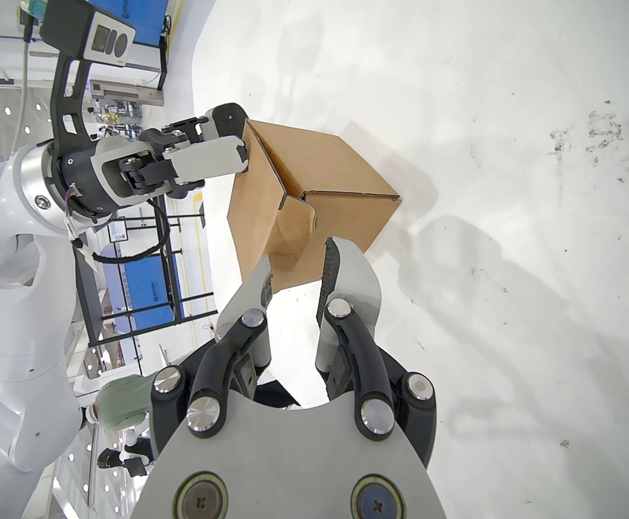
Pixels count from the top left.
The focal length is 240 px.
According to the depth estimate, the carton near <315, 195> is 0.118 m from the camera.
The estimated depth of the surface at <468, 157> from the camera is 0.118 m.
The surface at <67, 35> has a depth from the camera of 0.131 m.
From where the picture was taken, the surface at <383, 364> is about 0.068 m away.
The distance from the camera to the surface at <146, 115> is 4.104 m.
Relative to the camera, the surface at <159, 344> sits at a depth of 3.843 m.
